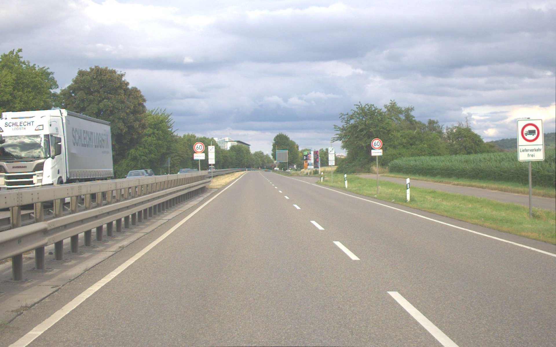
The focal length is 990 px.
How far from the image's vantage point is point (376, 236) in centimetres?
2115

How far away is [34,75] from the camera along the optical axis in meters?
70.7

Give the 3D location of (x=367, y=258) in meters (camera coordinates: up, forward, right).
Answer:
(-1.43, 16.12, 1.49)

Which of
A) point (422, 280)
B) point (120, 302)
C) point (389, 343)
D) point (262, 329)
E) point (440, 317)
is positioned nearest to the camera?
point (389, 343)

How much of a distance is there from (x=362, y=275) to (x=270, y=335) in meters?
4.99

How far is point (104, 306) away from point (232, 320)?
1750 millimetres

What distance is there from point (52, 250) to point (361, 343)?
6864 mm

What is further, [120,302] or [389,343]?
[120,302]

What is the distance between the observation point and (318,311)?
1024cm

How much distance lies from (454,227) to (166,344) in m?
16.9

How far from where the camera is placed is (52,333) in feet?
28.9

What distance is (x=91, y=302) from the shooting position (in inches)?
422

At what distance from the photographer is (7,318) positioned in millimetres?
9177

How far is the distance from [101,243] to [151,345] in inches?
412

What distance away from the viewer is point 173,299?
11.1 meters

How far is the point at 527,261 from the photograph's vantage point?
15.8 metres

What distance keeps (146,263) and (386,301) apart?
5118mm

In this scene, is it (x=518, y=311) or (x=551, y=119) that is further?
(x=551, y=119)

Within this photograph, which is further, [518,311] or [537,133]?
[537,133]

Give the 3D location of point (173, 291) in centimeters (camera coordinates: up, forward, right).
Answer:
(-142, 1172, -122)

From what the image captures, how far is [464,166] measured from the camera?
73.7m

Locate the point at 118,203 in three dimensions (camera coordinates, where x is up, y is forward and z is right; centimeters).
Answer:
(-66, 1972, -314)

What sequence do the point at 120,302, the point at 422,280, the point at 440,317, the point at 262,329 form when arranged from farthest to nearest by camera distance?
the point at 422,280 → the point at 120,302 → the point at 440,317 → the point at 262,329
